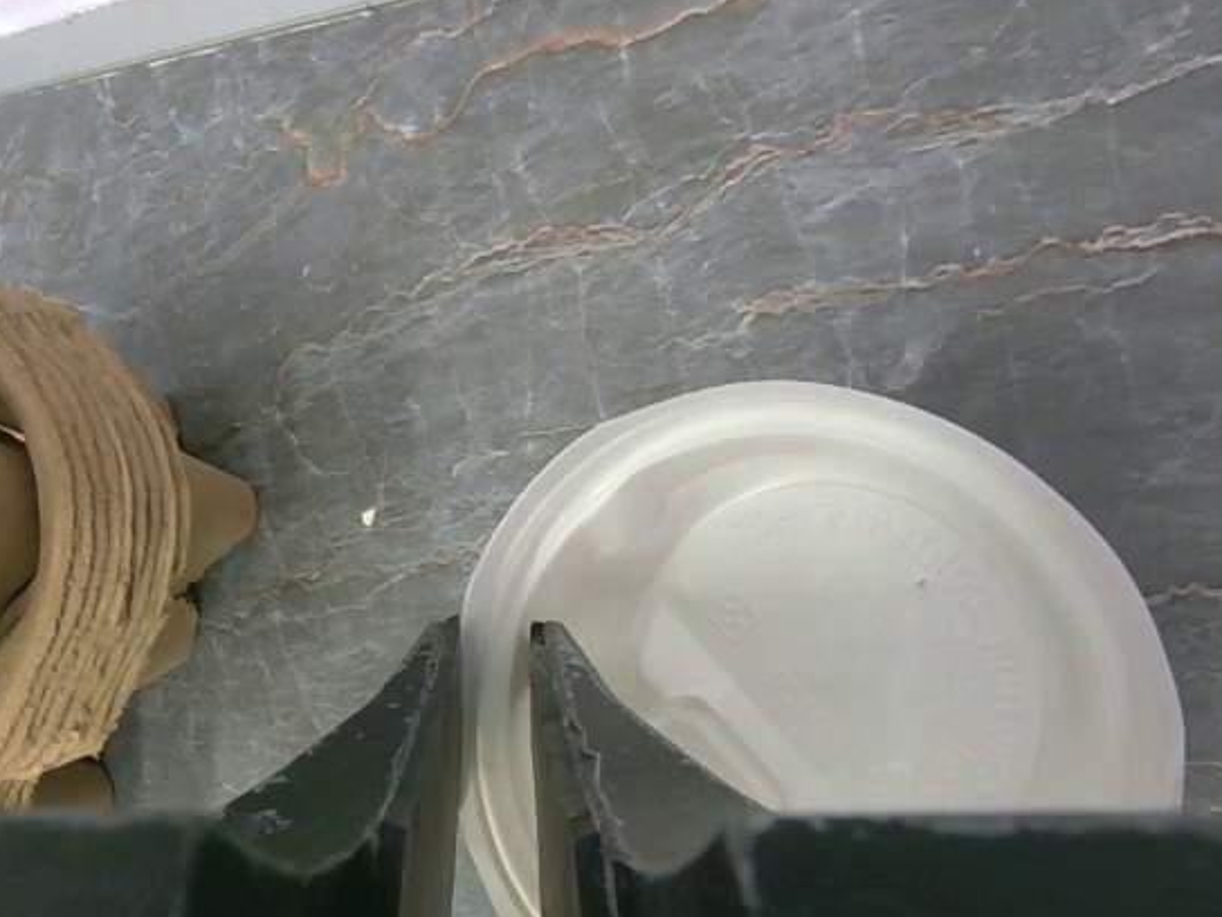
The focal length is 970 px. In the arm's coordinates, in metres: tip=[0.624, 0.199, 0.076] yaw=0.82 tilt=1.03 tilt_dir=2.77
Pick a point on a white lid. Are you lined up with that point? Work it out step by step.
White lid: at (843, 601)
Spot straight below the gripper: (494, 640)
Gap right in the picture ~ 0.049 m
Gap up in the picture ~ 0.006 m
Picture right, in the arm's axes = (cos(yaw), sin(yaw)) = (cos(0.82), sin(0.82)) = (0.682, 0.731)
Picture up, in the arm's axes = (-sin(yaw), cos(yaw)) = (-0.731, 0.682)
Move = gap right * picture right + gap up * picture up = 0.049 * (0.682, 0.731) + 0.006 * (-0.731, 0.682) = (0.029, 0.040) m
Target = tip + move = (0.624, 0.199) + (0.029, 0.040) = (0.653, 0.239) m
Length of the move = sqrt(0.029**2 + 0.040**2) = 0.049 m
Lined up (within 0.02 m)? 0.049 >= 0.02, so no
